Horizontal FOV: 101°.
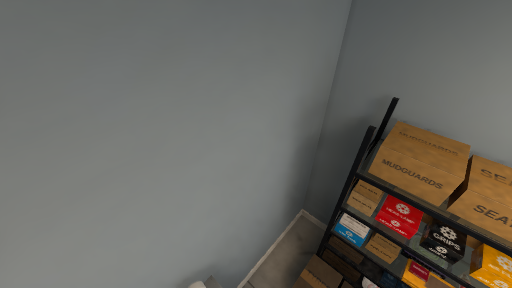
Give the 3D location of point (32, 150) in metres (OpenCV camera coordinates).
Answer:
(-0.475, 0.014, 0.450)

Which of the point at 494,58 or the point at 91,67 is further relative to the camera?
the point at 494,58

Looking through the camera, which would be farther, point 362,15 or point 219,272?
point 219,272

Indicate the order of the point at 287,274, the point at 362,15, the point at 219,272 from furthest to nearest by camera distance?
1. the point at 287,274
2. the point at 219,272
3. the point at 362,15

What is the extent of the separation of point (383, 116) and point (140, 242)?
1553mm

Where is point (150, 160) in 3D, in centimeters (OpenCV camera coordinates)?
(-33.9, 5.3, 68.0)

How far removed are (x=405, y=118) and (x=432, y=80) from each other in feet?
0.862

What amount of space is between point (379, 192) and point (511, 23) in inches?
36.89

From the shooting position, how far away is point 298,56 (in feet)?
3.505

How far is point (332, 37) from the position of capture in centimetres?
125.6

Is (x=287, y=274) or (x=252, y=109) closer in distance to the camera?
(x=252, y=109)

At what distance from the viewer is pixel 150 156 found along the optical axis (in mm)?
674

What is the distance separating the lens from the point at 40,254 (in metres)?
0.553

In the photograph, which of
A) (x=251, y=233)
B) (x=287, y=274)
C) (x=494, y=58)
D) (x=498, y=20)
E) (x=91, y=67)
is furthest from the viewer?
(x=287, y=274)

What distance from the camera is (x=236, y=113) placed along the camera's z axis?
2.947 feet

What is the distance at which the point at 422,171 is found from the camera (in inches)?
39.46

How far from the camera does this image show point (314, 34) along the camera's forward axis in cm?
109.2

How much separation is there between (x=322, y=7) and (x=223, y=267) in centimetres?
172.9

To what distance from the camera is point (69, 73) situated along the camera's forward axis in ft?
1.448

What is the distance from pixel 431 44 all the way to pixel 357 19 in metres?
0.415

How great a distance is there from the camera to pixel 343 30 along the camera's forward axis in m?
1.326

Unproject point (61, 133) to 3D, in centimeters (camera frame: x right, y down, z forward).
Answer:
(-43.6, -2.4, 47.5)

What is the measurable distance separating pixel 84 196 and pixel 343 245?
1.722m
